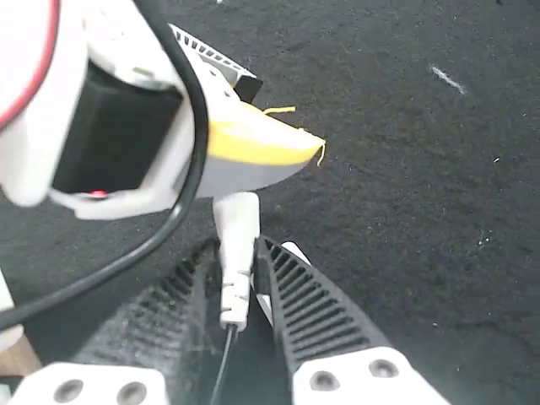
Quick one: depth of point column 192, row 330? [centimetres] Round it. 9 centimetres
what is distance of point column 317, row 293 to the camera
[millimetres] 100 millimetres
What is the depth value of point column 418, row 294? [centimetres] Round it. 21 centimetres
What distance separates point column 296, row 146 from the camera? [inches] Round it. 5 inches
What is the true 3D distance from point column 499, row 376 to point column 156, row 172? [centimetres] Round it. 20 centimetres
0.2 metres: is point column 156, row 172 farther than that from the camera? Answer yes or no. No
